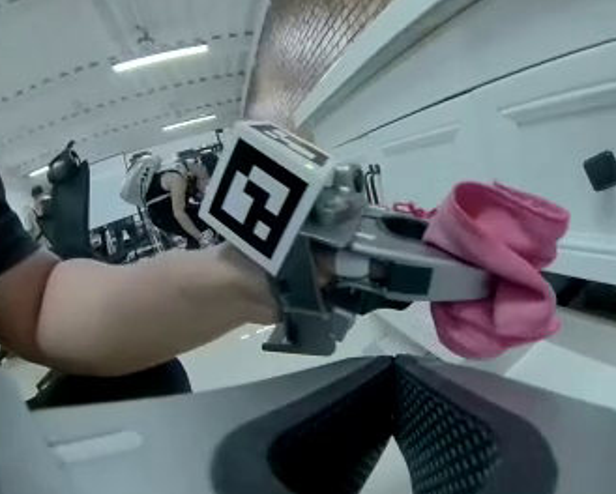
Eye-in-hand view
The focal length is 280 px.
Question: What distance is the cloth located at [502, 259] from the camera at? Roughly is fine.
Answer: Roughly 13 centimetres.

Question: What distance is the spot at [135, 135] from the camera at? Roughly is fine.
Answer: Roughly 550 centimetres.

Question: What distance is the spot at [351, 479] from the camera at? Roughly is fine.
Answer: Roughly 9 centimetres.

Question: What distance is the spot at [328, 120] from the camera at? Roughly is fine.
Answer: Roughly 71 centimetres.

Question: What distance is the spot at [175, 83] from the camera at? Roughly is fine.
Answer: Roughly 482 centimetres.

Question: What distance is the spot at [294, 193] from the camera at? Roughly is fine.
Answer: Roughly 15 centimetres.

